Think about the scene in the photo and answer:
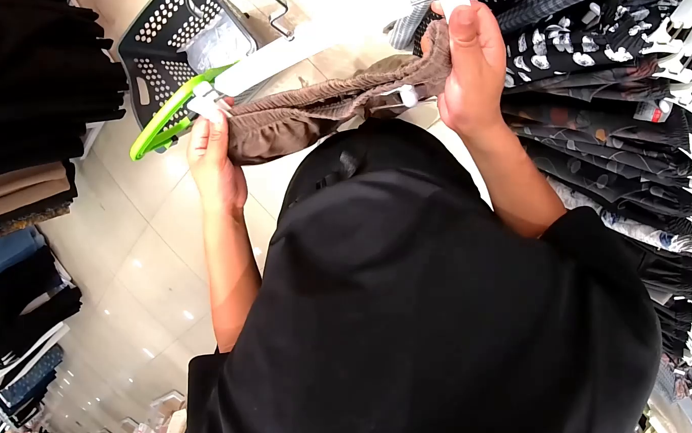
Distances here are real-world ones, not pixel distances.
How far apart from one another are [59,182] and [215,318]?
1260 mm

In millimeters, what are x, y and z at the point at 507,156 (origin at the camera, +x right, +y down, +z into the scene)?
(158, -56, 273)

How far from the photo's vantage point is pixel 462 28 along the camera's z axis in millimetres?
200

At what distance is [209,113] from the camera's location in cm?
31.0

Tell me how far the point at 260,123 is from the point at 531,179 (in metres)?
0.306

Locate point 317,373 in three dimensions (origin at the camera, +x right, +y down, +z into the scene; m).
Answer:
(-0.019, 0.105, 0.189)

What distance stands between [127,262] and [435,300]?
1.982 metres

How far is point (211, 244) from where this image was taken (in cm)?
36.2

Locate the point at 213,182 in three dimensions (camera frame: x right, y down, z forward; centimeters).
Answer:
(-14.8, -3.6, 32.8)

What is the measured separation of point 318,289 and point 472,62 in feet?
0.733

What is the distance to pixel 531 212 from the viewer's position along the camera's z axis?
0.301m

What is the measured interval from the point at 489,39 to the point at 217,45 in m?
1.197

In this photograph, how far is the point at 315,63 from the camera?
46.93 inches

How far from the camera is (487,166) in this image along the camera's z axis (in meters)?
0.302

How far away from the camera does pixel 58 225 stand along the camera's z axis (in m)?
1.525

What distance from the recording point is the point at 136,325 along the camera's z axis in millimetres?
1775

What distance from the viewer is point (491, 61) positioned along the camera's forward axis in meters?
0.217

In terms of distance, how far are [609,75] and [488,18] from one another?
21.0 cm
